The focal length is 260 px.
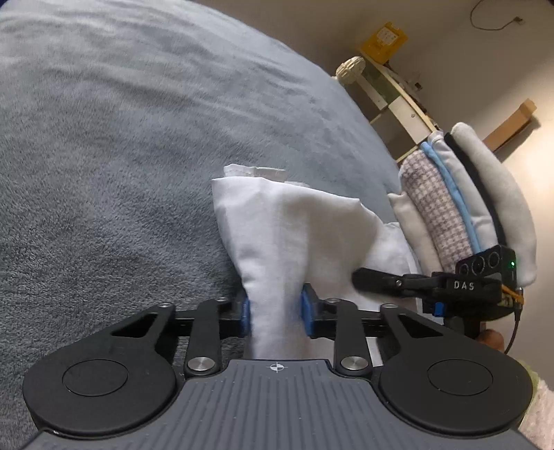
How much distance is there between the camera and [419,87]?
1.30 m

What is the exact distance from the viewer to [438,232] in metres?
0.36

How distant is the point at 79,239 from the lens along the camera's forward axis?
10.9 centimetres

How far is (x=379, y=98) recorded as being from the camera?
1.16 meters

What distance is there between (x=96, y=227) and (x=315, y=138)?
1.032ft

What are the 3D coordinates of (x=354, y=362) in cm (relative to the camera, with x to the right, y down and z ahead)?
(2.0, 3.6, 6.1)

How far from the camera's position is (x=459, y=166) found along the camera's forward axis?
1.105 ft

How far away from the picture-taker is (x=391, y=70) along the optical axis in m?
1.26

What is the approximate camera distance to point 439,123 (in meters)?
1.27

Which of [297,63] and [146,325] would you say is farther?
[297,63]

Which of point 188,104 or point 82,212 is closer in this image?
point 82,212

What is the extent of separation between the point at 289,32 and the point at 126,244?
1.46m

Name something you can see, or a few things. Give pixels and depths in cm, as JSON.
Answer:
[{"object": "folded white cloth", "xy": [294, 222], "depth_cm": 15.3}, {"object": "bed frame post", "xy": [350, 68], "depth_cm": 79.5}, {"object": "grey-blue bed cover", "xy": [104, 156], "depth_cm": 14.1}]

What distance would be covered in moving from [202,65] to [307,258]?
286 mm

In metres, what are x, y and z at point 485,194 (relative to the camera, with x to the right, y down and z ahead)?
(0.320, -0.052, 0.303)

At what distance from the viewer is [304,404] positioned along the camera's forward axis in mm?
47

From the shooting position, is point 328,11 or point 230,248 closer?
point 230,248

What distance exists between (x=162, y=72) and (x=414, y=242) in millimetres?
444
